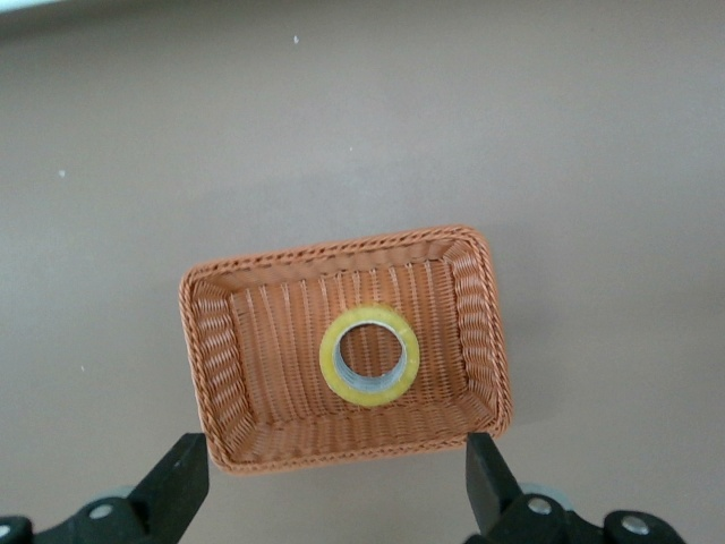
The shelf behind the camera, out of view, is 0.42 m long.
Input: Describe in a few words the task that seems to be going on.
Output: Putting tape in a basket or taking it out
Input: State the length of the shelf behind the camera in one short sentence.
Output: The shelf is 0.42 m long.
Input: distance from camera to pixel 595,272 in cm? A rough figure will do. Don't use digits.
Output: fifty-three centimetres
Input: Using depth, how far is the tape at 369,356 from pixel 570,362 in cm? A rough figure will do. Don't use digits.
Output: twenty-five centimetres
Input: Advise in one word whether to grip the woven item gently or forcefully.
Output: Gently
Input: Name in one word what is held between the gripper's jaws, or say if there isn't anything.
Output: Nothing
